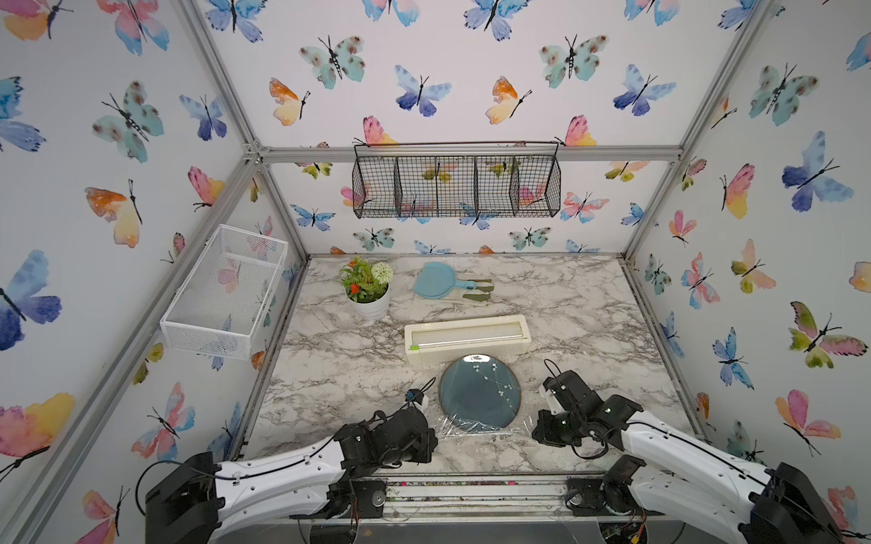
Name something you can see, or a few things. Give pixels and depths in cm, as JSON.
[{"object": "cream plastic wrap dispenser", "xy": [438, 340], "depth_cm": 93.3}]
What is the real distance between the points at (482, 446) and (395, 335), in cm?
39.7
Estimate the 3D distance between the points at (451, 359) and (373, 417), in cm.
33.8
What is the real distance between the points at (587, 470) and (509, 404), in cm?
22.4
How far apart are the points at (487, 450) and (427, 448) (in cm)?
19.0
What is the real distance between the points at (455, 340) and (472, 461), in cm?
29.6
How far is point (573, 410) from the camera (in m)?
0.68
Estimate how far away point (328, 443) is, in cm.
55.8
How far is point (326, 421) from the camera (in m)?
0.87
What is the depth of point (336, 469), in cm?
54.3
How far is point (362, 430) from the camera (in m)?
0.63
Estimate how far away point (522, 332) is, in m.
0.94
